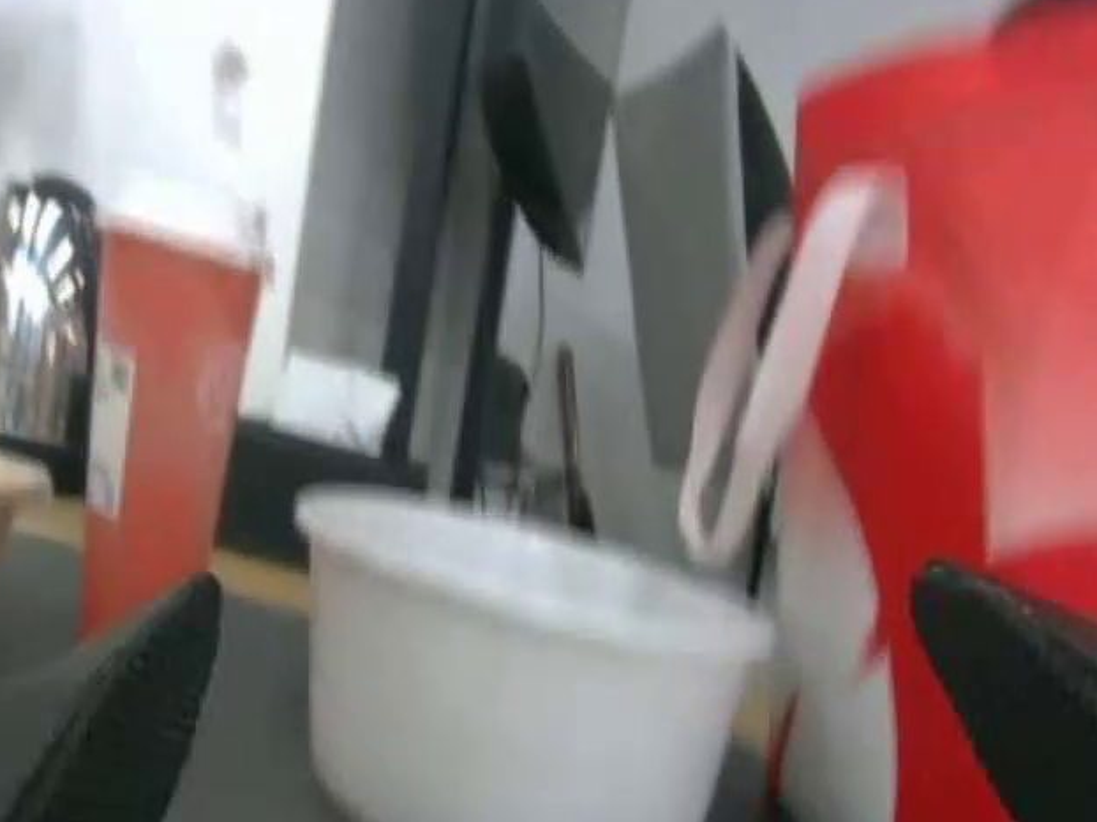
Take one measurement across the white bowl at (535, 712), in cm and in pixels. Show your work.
Actual span ≈ 18.6 cm
Edges: (308, 645), (719, 766)
Span in the image = sqrt((719 - 308)^2 + (766 - 645)^2) = 428 px
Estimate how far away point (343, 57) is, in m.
0.959
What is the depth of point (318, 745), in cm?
38.5
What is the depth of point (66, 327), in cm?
85.2
